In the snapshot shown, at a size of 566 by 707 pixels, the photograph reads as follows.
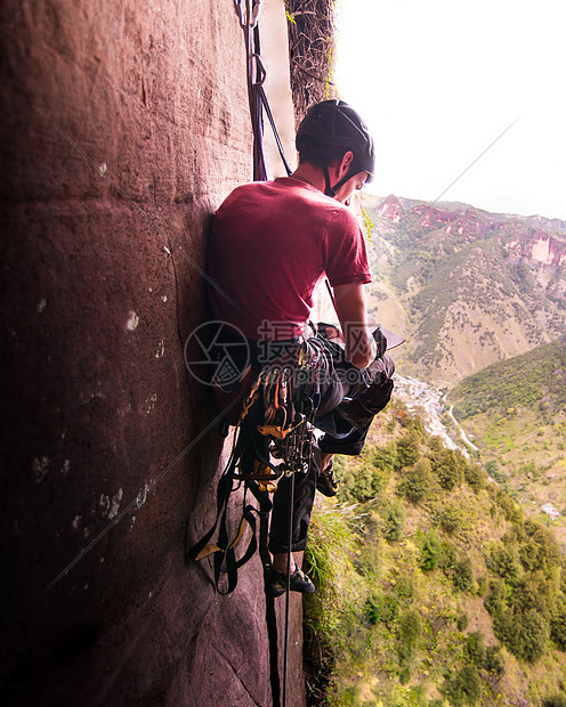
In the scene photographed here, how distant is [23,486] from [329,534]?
4.25 m

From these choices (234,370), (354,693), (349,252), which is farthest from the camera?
(354,693)

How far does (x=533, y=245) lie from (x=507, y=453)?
37.9 metres

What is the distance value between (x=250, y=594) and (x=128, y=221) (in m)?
2.53

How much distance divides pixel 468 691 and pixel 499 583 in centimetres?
508

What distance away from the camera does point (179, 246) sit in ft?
5.35

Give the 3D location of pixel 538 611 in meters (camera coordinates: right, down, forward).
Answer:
(7.41, 7.51, 11.38)

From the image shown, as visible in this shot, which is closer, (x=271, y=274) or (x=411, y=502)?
(x=271, y=274)

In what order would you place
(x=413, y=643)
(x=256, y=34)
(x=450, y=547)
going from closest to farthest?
(x=256, y=34) < (x=413, y=643) < (x=450, y=547)

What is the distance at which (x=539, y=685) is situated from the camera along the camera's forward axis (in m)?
9.99

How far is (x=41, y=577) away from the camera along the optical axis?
3.31 ft

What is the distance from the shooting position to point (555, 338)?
153 feet

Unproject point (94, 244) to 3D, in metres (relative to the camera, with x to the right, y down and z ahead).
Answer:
(-0.52, -0.30, 1.08)

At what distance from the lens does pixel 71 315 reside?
1021mm

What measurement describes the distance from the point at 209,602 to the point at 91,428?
1.55 meters

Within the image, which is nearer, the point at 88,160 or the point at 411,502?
the point at 88,160

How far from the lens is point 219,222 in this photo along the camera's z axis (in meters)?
1.88

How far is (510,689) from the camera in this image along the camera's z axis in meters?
9.29

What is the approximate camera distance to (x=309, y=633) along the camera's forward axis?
4.31 metres

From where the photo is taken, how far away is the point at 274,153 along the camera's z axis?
4.20 metres

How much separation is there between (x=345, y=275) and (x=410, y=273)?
60450 mm

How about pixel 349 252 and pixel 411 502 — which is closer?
pixel 349 252

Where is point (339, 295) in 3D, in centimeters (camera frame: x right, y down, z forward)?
(25, -25, 173)
